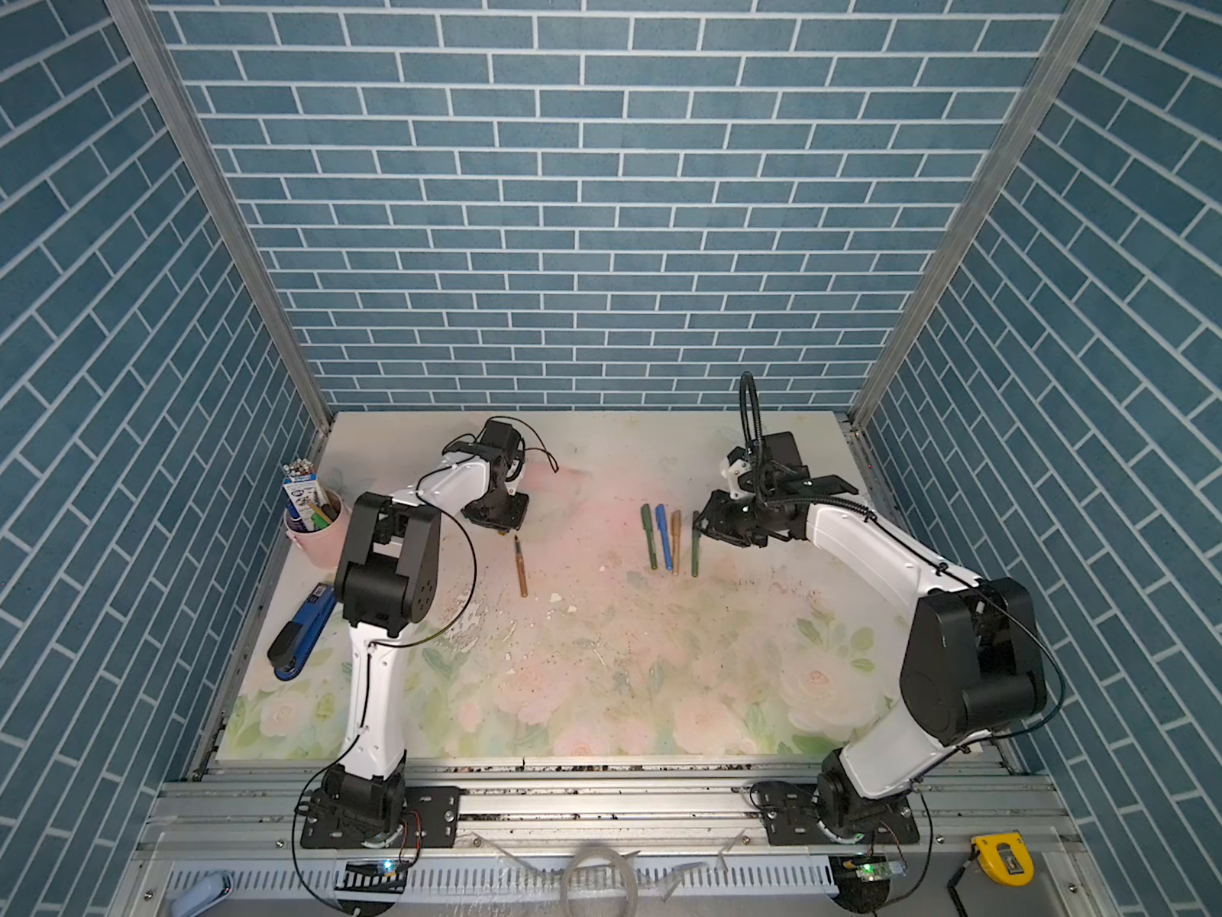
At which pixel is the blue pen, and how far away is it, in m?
(660, 513), 1.068 m
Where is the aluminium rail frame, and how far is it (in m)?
(541, 836), 0.744 m
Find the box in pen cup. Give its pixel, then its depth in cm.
(300, 480), 87.0 cm
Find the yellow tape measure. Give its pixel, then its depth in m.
(1006, 857), 0.706 m
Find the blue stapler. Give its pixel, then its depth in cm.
(289, 652), 85.6 cm
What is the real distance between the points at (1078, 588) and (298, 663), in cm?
111.2
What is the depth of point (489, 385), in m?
1.213
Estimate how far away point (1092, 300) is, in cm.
71.7
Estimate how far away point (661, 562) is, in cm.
100.6
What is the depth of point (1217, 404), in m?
0.578
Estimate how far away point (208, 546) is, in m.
0.877
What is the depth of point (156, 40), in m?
0.731
